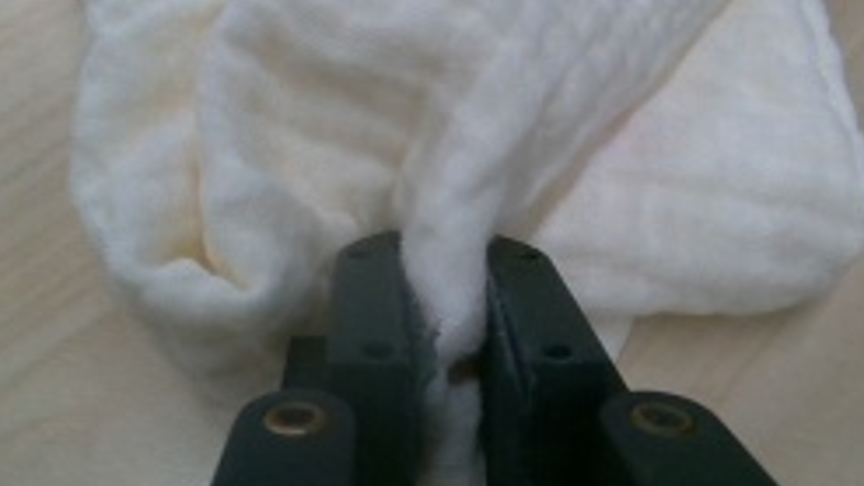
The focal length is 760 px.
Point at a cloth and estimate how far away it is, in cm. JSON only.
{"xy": [459, 36], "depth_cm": 11.0}
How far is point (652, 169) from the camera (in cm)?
11.2
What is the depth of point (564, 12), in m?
0.12
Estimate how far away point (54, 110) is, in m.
0.14
